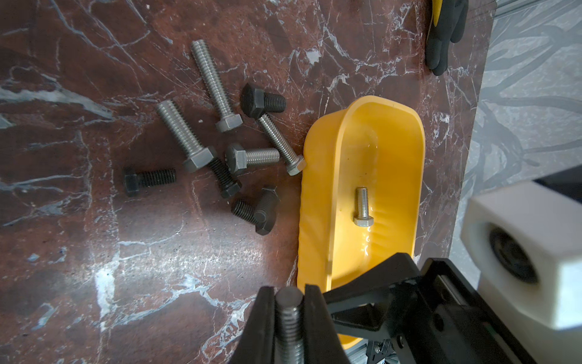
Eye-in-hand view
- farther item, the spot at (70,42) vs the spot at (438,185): the spot at (438,185)
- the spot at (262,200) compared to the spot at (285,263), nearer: the spot at (262,200)
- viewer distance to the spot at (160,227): 16.3 cm
